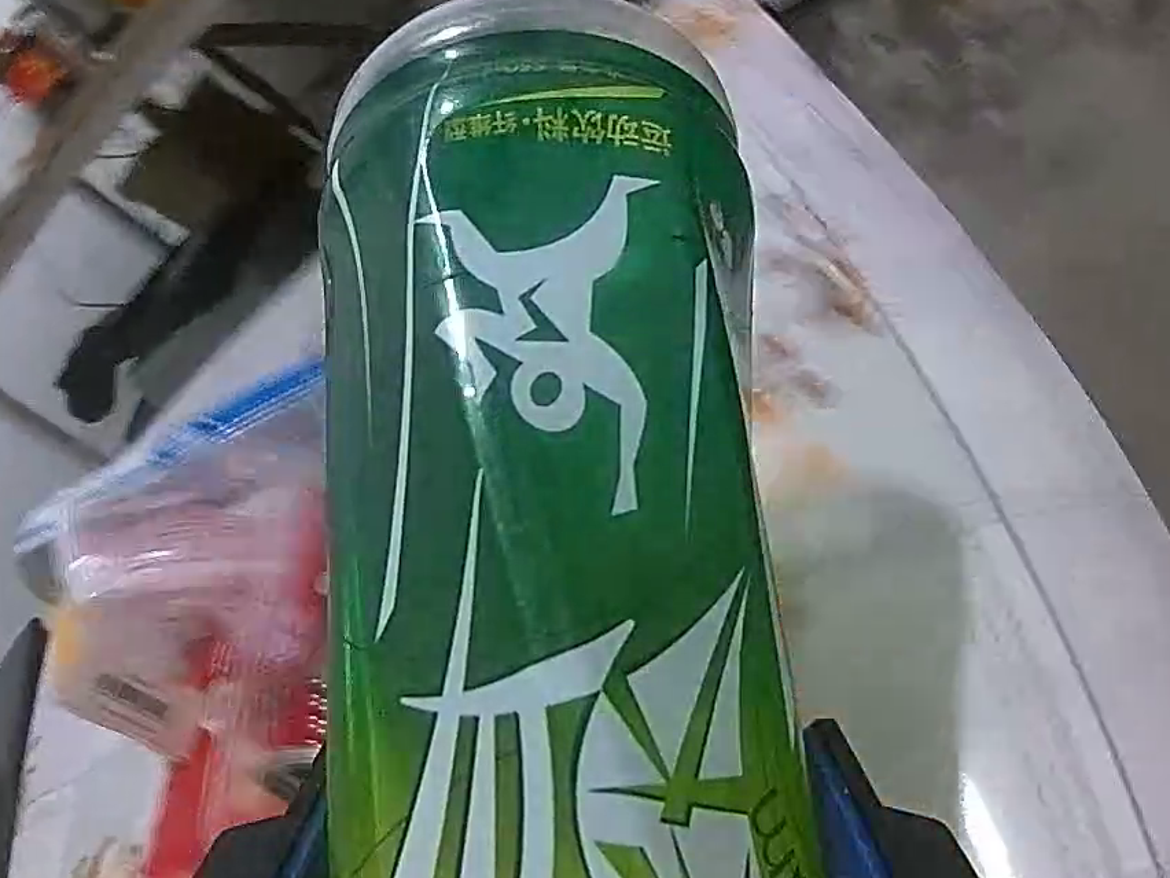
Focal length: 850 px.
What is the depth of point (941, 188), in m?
0.91
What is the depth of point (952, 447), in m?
0.21
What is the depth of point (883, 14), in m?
1.16
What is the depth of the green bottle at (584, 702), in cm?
10.3
